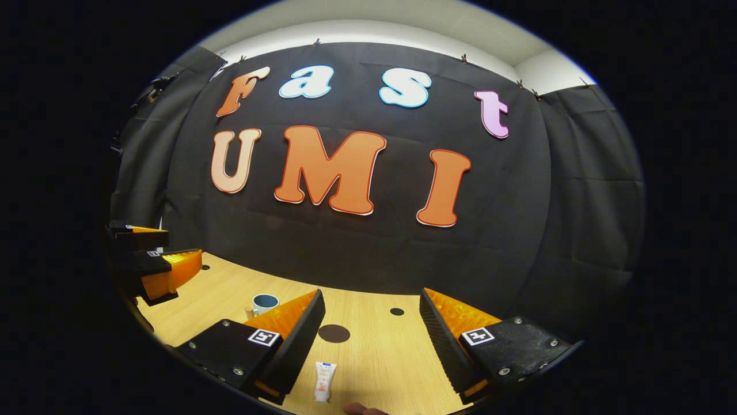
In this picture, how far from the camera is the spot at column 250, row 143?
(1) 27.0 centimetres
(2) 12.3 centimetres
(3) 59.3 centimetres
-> 3
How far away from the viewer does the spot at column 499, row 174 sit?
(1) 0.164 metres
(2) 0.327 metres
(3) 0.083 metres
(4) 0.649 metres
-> 4
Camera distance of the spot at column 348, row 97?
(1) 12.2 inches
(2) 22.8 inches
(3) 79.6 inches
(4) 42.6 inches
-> 2
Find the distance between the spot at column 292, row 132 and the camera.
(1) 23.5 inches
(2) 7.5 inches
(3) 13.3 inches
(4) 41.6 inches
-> 1
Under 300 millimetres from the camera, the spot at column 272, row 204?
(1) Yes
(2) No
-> 2
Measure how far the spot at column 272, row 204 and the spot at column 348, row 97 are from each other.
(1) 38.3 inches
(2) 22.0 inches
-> 2
